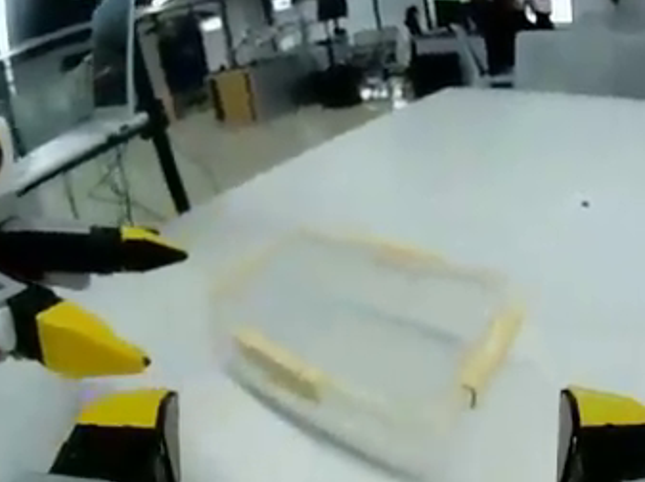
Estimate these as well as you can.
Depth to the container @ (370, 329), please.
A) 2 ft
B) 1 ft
B) 1 ft
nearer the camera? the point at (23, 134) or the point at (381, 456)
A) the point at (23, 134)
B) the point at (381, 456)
B) the point at (381, 456)
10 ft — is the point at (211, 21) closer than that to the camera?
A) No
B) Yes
A) No
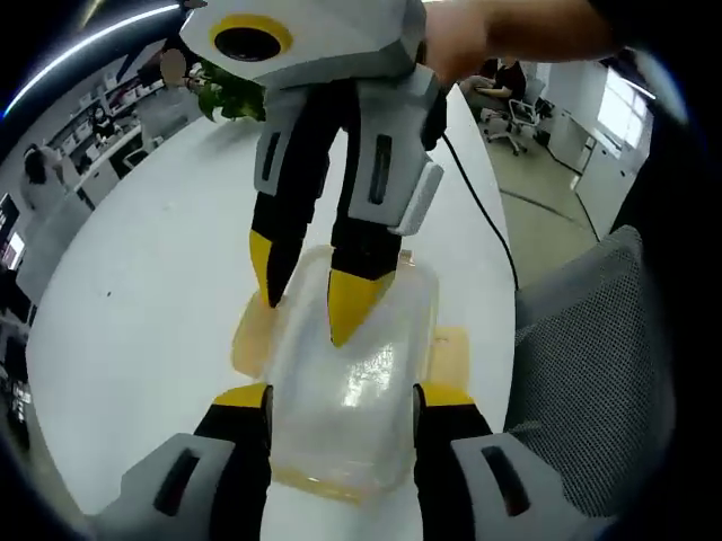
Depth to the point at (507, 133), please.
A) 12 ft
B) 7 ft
B) 7 ft
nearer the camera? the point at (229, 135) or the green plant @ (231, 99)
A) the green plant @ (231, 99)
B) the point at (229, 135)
A) the green plant @ (231, 99)
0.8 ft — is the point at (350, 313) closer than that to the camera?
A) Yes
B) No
A) Yes
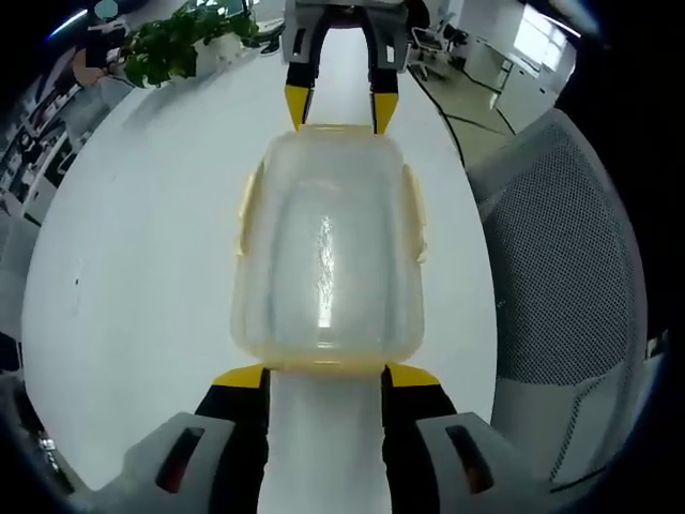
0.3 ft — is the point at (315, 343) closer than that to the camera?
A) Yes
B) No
B) No
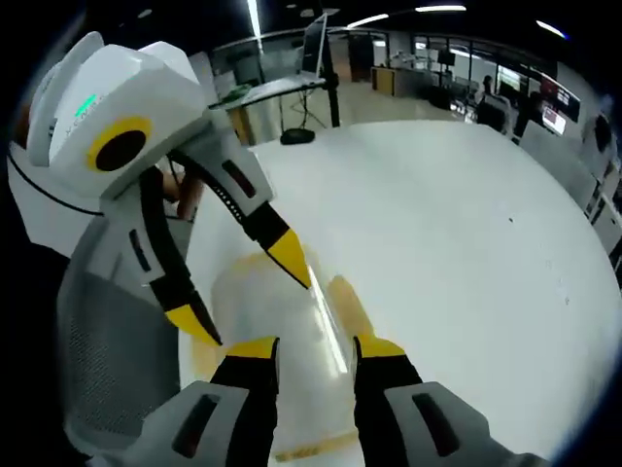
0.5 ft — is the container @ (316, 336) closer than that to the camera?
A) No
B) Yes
A) No
